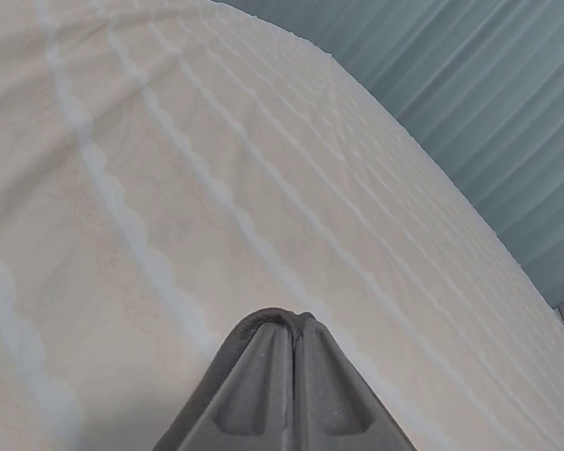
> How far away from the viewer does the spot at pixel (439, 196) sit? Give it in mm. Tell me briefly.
Maybe 635 millimetres.
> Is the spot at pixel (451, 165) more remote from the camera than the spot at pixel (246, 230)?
yep
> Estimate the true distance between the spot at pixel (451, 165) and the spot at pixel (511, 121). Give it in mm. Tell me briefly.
Estimated: 335 millimetres.
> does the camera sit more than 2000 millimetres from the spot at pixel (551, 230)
nope
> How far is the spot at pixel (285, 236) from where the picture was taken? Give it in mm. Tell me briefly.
About 227 millimetres.
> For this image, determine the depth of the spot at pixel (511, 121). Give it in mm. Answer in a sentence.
I'd estimate 947 millimetres.
